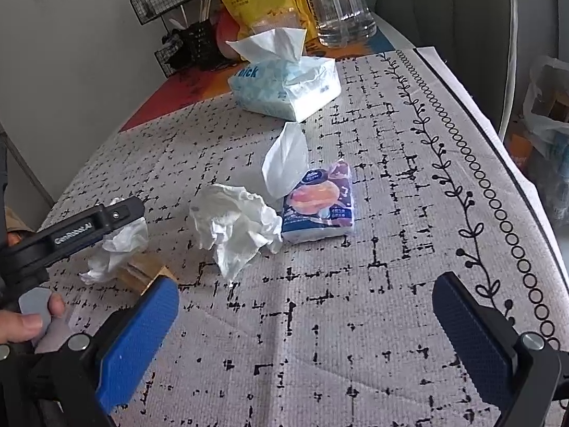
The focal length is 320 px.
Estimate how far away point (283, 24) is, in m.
0.522
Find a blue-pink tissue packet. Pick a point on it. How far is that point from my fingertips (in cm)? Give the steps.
Where the fingertips would meet: pixel (306, 272), depth ~ 12.9 cm
Blue-pink tissue packet: pixel (319, 205), depth ~ 23.9 cm
Ahead = object depth - fingertip depth = 23.9 - 12.9 = 11.0 cm
Right of the fingertips ~ 1.1 cm
Down from the fingertips ~ -2.0 cm
Total distance = sqrt(ahead**2 + right**2 + down**2) = sqrt(11.0**2 + 1.1**2 + (-2.0)**2) = 11.2 cm
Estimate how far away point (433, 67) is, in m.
0.427
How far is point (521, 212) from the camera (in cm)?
20.1
